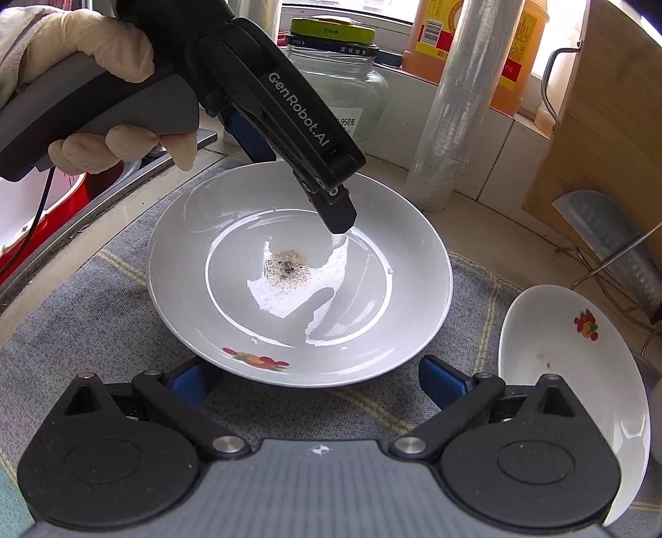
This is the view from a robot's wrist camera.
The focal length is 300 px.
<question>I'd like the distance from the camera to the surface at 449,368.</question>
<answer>It's about 11.1 centimetres away.</answer>
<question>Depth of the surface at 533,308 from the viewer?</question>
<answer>Around 17.9 centimetres.</answer>
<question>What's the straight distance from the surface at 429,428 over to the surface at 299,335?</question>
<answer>Close to 11.2 centimetres.</answer>
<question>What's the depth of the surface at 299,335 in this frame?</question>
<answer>Roughly 16.8 centimetres.</answer>
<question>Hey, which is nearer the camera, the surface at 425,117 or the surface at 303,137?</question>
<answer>Pretty sure it's the surface at 303,137.</answer>
